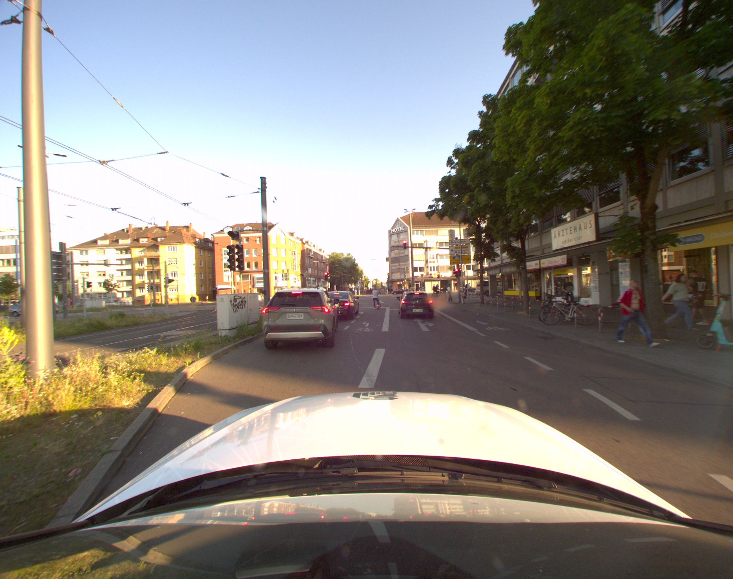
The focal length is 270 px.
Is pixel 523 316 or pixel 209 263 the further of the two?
pixel 209 263

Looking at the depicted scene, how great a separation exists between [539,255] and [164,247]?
80.5m

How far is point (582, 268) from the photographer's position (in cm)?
1620

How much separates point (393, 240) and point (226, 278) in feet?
144

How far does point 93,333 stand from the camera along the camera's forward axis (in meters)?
12.6

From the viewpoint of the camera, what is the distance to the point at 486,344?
7.53 metres

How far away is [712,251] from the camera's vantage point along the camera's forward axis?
944 cm

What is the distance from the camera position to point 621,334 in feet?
23.4

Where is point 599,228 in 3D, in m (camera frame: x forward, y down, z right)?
(12.30, -2.63, 10.20)

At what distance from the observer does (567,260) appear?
18172 millimetres

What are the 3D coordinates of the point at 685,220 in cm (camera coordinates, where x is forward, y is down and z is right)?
(857, -209, 981)

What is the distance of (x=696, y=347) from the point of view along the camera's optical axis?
618 cm

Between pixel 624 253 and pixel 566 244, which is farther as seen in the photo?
pixel 566 244

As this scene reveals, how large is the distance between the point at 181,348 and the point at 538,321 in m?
12.7

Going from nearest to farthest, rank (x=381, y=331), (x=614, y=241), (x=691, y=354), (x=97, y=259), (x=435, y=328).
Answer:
1. (x=691, y=354)
2. (x=614, y=241)
3. (x=381, y=331)
4. (x=435, y=328)
5. (x=97, y=259)

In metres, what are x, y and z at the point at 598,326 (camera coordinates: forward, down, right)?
(9.50, 1.30, 7.84)

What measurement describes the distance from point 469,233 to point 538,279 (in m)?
6.51

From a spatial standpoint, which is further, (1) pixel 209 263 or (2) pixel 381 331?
(1) pixel 209 263

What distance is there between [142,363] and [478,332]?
9315mm

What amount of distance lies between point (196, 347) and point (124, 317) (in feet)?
52.5

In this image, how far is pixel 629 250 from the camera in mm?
7443

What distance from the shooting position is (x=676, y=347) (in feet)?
20.7

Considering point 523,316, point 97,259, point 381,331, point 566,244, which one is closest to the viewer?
point 381,331
